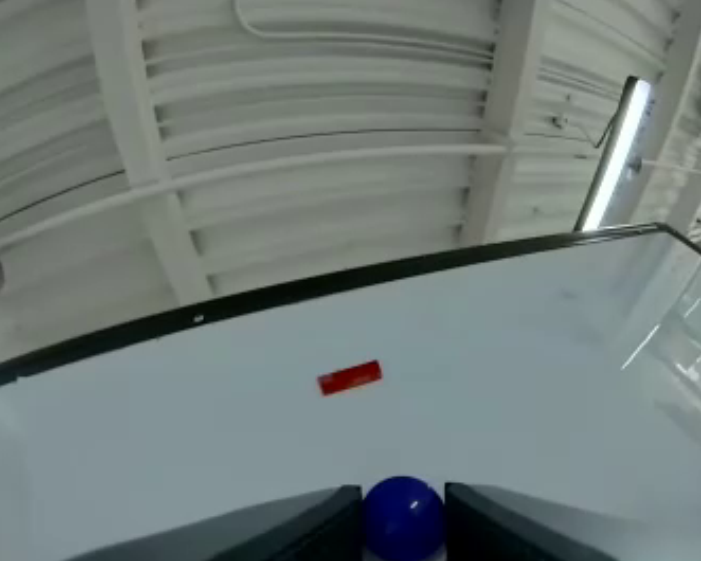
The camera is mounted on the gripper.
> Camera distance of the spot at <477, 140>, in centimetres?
152
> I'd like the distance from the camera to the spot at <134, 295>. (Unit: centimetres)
137
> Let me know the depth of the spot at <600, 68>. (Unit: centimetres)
142
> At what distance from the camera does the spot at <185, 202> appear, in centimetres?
127
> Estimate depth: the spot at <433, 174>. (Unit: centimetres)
158
